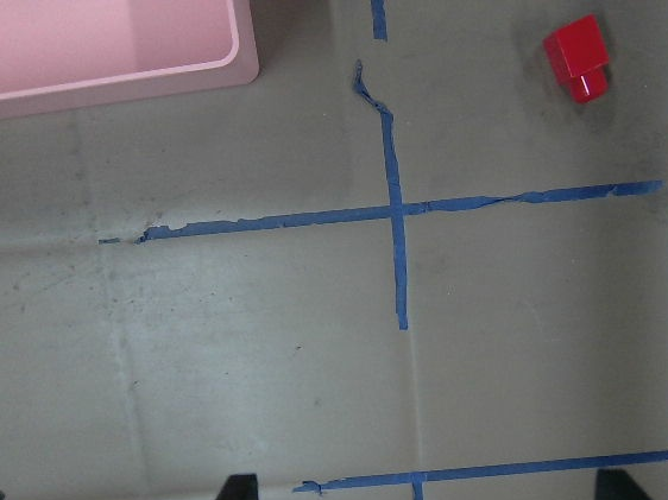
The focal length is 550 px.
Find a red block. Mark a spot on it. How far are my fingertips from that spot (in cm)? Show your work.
Where the fingertips would meet: pixel (423, 483), depth ≈ 16.0 cm
Red block: pixel (577, 52), depth ≈ 40.9 cm
Forward = object depth - fingertip depth = 40.9 - 16.0 = 24.9 cm
Right of the fingertips ≈ 13.2 cm
Down from the fingertips ≈ -23.0 cm
Distance = √(forward² + right² + down²) = √(24.9² + 13.2² + (-23.0)²) = 36.4 cm
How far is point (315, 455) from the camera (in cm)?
49.8
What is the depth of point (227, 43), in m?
0.436
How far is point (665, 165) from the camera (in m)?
0.454
